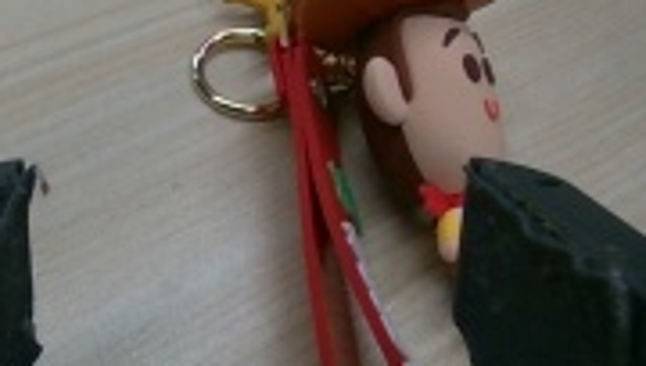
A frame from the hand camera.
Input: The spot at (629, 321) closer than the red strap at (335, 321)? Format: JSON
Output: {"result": true}
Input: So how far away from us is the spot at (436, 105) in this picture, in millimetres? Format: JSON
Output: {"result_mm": 134}
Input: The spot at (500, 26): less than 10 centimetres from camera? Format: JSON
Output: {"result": false}
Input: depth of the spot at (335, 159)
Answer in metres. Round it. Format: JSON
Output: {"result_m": 0.15}
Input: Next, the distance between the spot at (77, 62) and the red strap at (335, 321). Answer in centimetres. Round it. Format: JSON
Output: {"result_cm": 8}
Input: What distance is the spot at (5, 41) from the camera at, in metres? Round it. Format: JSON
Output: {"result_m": 0.15}
